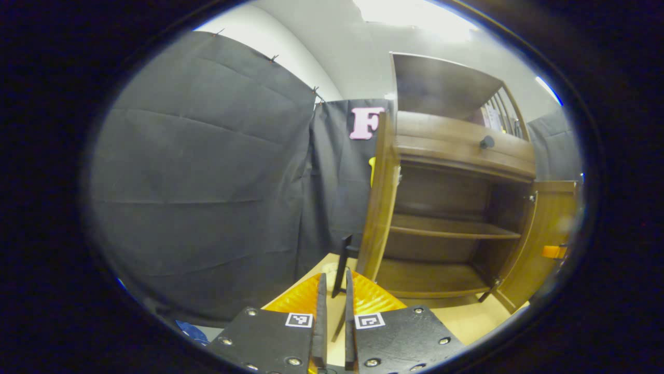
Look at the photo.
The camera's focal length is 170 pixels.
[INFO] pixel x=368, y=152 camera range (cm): 126.7
